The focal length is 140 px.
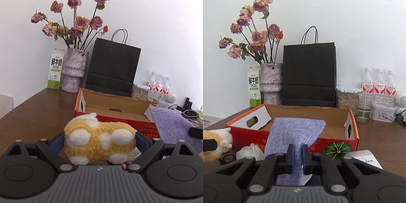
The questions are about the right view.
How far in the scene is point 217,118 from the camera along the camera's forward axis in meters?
1.027

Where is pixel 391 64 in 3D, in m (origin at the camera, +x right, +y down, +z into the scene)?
(0.442, -0.199, 0.591)

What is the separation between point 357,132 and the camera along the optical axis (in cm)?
28.2

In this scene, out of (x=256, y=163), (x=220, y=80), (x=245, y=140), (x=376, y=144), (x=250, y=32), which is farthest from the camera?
(x=220, y=80)

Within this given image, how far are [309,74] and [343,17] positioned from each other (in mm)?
368

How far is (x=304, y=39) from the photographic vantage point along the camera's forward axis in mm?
677

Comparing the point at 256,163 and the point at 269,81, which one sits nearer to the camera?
the point at 256,163

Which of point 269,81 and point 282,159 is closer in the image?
point 282,159

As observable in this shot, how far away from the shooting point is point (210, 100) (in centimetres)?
100.9

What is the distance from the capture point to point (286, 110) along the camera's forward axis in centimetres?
51.7

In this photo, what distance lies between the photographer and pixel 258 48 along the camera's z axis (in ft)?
1.903

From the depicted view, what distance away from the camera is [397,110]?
0.582 m

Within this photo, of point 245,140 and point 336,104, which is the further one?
point 336,104

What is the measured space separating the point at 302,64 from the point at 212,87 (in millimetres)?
822

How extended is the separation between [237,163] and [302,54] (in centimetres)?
60.2

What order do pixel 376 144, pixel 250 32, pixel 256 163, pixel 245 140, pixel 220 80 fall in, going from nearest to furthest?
pixel 256 163
pixel 245 140
pixel 376 144
pixel 250 32
pixel 220 80

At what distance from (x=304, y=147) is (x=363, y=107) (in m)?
0.488

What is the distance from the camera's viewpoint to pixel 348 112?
1.525ft

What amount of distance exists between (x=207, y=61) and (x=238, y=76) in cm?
41.1

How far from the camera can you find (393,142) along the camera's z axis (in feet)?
1.180

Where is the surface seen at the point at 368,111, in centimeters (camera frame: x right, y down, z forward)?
(26.4, 3.5, 52.4)

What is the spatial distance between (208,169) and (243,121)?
0.184 meters

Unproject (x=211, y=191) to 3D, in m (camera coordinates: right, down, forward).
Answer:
(-0.041, 0.038, 0.041)
